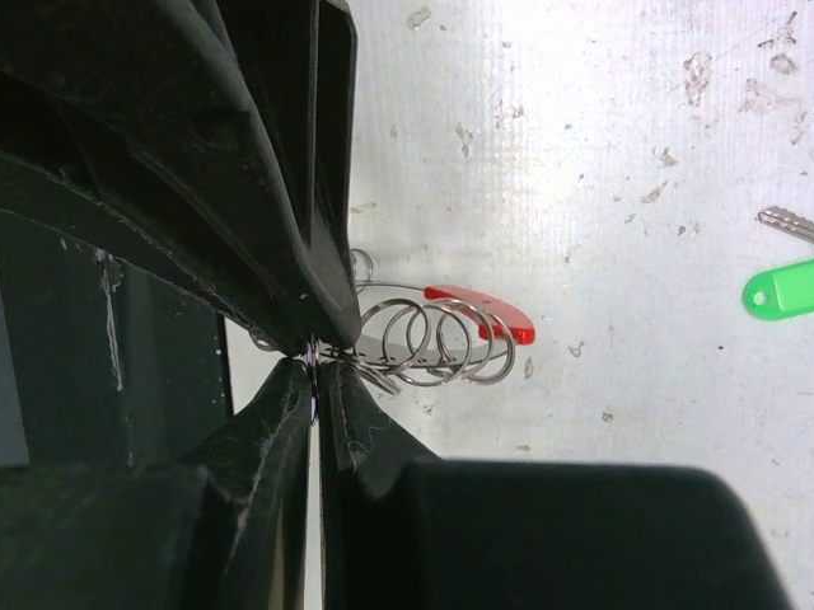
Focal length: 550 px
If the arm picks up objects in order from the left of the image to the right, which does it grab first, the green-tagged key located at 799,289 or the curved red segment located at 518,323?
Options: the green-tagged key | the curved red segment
the curved red segment
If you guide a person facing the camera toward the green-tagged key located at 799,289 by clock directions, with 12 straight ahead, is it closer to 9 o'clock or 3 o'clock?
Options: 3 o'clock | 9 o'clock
9 o'clock
